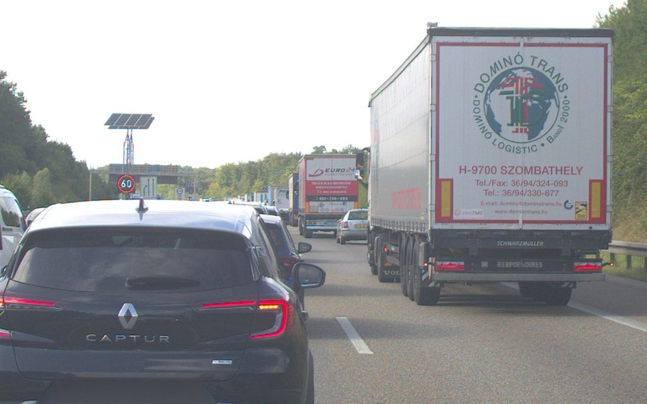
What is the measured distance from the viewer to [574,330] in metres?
21.8

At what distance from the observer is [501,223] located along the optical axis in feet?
78.6

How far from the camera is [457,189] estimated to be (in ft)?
78.5

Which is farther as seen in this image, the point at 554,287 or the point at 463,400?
the point at 554,287

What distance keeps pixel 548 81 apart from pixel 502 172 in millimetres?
1385

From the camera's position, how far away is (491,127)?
24.0 meters

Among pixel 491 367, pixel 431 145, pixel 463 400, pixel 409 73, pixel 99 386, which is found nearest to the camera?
pixel 99 386

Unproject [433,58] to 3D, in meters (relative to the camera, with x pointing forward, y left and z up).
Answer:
(24.14, -1.53, 1.98)

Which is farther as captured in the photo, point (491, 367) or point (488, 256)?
point (488, 256)

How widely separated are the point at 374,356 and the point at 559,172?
7019mm

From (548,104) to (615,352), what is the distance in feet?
20.5

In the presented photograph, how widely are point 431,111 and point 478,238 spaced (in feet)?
10.2

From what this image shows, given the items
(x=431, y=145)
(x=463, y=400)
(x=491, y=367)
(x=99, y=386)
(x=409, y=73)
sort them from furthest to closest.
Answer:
1. (x=409, y=73)
2. (x=431, y=145)
3. (x=491, y=367)
4. (x=463, y=400)
5. (x=99, y=386)

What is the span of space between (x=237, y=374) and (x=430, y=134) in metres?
18.7

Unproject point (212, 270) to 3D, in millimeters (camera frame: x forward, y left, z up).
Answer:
(8159, 521, -318)

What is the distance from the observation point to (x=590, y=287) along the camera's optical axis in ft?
86.7

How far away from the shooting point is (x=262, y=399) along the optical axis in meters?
8.03

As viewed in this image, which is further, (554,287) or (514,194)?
(554,287)

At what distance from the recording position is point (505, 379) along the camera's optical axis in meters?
15.7

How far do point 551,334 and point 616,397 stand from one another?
6.69 meters

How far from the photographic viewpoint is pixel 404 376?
15.5 m

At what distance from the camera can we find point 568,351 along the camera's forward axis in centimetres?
1850

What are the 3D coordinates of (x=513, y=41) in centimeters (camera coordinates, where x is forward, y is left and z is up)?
(2399, -260, 218)
